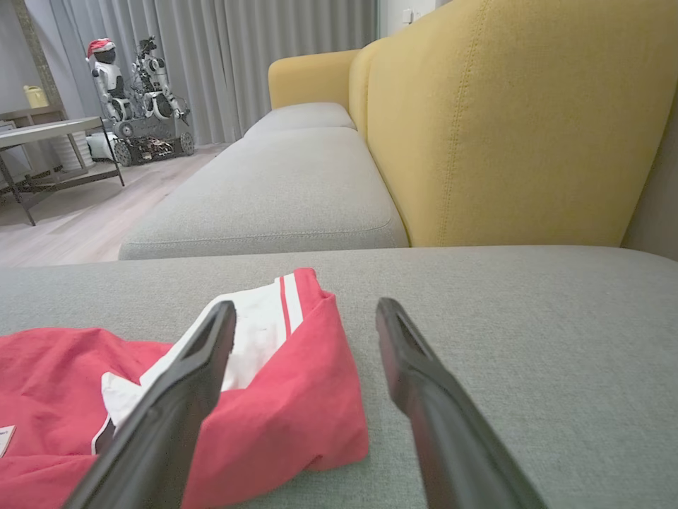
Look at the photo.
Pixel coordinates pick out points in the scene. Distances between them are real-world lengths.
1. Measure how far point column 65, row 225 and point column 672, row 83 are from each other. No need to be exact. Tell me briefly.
It's about 2.24 m.
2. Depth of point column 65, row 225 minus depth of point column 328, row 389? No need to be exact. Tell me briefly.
About 1.51 m further away.
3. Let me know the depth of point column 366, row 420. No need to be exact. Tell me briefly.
The camera is 0.22 m from point column 366, row 420.
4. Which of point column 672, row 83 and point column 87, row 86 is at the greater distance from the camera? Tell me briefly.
That's point column 87, row 86.
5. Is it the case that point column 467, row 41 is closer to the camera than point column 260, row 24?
Yes.
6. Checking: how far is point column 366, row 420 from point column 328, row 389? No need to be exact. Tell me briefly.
Roughly 0.05 m in a straight line.
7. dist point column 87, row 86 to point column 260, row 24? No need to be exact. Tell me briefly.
I'd say 1.85 m.
